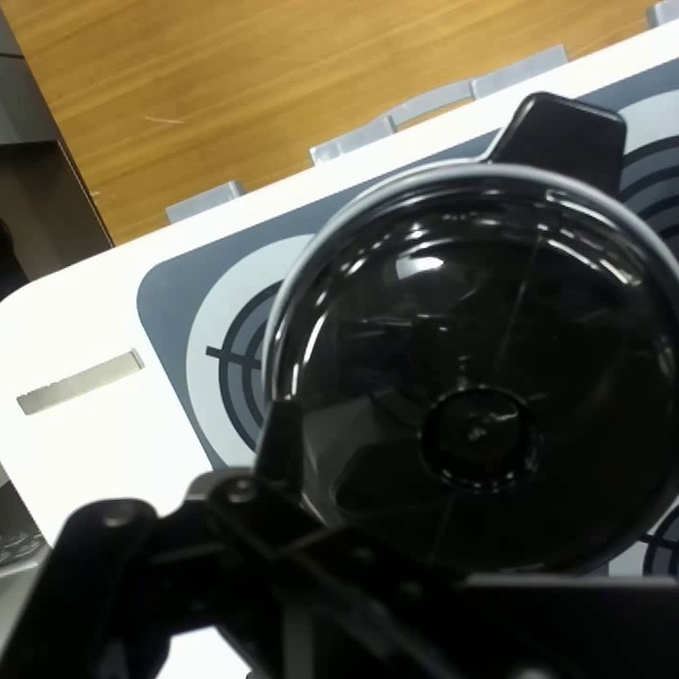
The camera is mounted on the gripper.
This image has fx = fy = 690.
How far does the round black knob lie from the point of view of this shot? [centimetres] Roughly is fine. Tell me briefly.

About 17 cm from the camera.

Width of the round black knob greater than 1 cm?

yes

